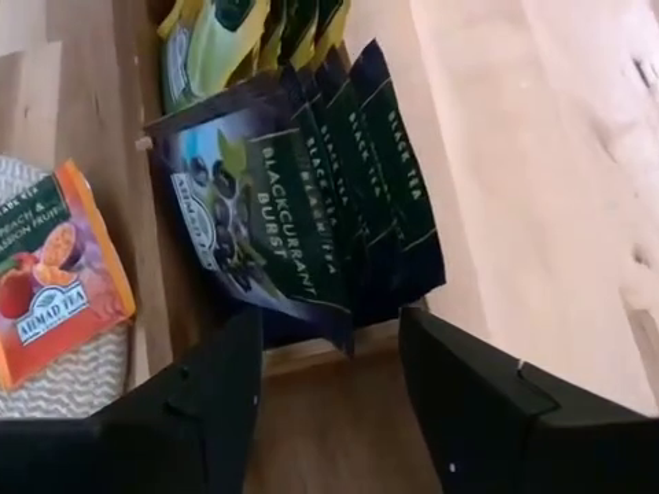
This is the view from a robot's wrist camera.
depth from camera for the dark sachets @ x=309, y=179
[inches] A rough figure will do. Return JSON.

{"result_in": 4}

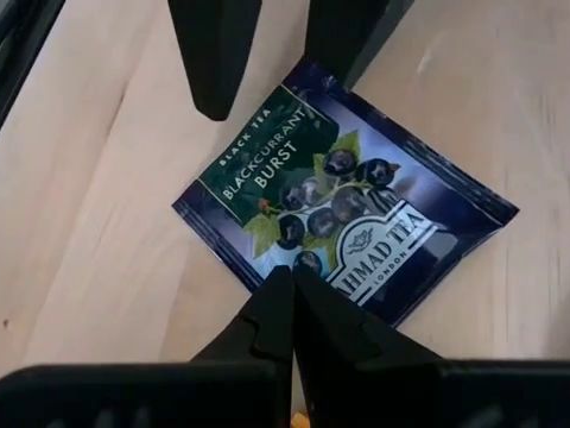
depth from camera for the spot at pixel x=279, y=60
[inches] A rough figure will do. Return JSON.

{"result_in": 5}

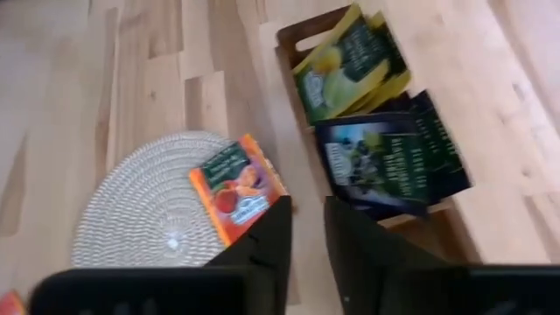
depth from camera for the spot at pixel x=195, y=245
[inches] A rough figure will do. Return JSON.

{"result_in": 9}

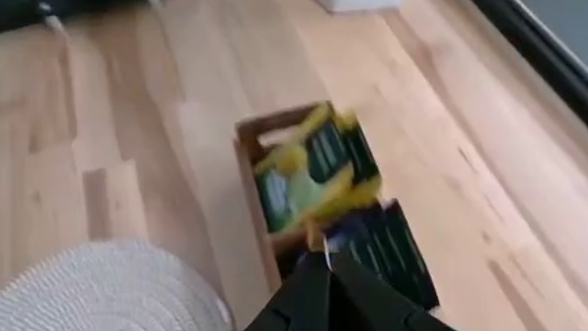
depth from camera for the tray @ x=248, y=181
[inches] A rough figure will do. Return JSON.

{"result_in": 12}

